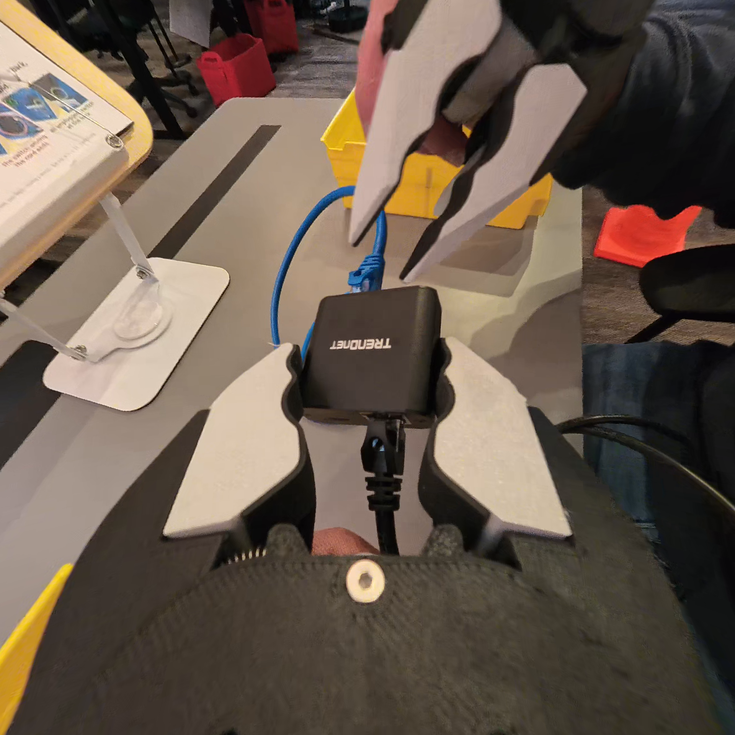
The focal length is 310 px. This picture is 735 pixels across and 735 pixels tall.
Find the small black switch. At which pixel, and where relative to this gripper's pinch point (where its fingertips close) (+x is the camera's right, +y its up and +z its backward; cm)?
(372, 350), offset (0.2, -0.4, 2.9)

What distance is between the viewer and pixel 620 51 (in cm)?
12.3

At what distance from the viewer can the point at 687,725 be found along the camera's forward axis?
0.128 ft

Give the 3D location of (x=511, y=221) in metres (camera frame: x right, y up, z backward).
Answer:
(0.195, 0.198, -0.418)

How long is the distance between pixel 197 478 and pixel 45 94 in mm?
427

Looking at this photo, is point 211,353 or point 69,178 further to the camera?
point 211,353

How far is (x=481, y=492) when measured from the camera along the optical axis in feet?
0.22

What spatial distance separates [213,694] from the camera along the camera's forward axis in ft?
0.13

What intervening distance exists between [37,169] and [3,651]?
349mm

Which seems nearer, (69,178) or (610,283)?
(69,178)

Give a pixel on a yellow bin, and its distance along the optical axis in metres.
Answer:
[418, 179], 0.403 metres

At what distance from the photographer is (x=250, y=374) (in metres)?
0.10

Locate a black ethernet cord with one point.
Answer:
[381, 457]

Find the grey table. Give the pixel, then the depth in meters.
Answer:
(239, 199), 0.533 meters

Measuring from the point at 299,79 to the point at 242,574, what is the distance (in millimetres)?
3336

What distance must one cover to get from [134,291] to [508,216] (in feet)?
1.74

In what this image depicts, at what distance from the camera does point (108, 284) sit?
462 mm

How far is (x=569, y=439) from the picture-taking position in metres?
0.29

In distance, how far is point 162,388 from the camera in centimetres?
36.5

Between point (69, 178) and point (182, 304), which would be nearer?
point (69, 178)

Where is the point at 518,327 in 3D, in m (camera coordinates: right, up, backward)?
(0.175, 0.047, -0.356)

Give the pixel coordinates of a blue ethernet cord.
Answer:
(364, 274)
